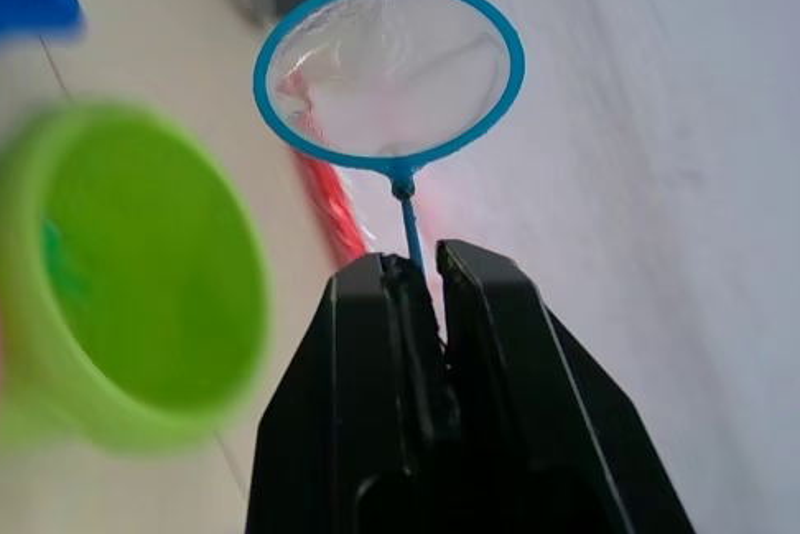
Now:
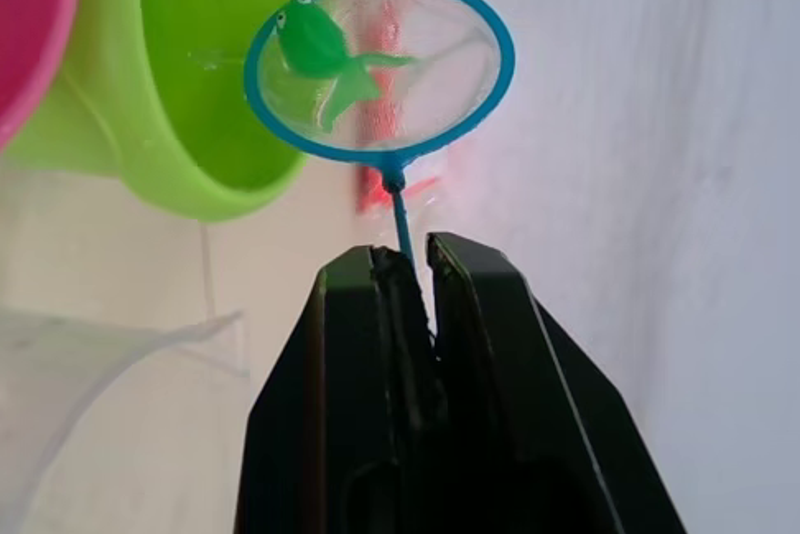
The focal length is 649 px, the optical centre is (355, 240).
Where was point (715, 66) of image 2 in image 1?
[621, 95]
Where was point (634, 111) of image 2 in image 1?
[568, 158]
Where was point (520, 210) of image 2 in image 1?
hidden
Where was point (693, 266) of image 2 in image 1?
[684, 276]
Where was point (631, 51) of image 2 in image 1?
[543, 109]
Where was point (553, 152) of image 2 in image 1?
[512, 220]
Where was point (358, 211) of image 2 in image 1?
hidden
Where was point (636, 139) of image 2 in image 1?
[580, 182]
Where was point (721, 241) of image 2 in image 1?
[698, 244]
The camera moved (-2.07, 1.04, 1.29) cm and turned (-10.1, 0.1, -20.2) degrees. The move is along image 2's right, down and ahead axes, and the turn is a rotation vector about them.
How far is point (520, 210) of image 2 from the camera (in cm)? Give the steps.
In image 1: hidden, so can't triangulate
Depth ≈ 70.2 cm
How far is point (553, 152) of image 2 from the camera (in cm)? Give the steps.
In image 1: (512, 220)
Lens distortion: small
Corrected for the turn = (512, 220) rotated by (10.1, -0.1, 20.2) degrees = (530, 163)
Parallax in x = 530 - 553 = -23 px
Pixels from centre = 530 - 355 = 175 px
Depth = (focal length × move right - pixels from centre × move ahead) / parallax = (649 × (-2.07) - 175 × 1.29) / (-23) = (-1343.43 - 225.75) / (-23) = -1569.18 / (-23) = 68.2 cm
